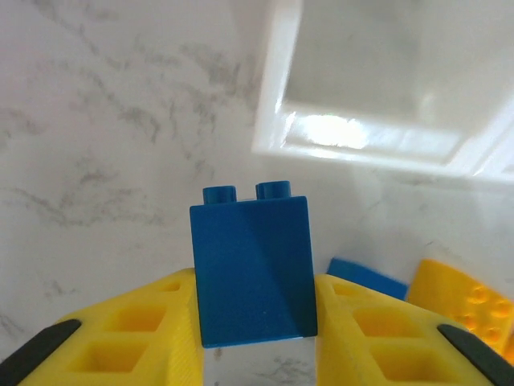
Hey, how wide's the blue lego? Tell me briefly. About 3.2 cm across.
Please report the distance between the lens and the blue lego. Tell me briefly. The blue lego sits about 8.5 cm away.
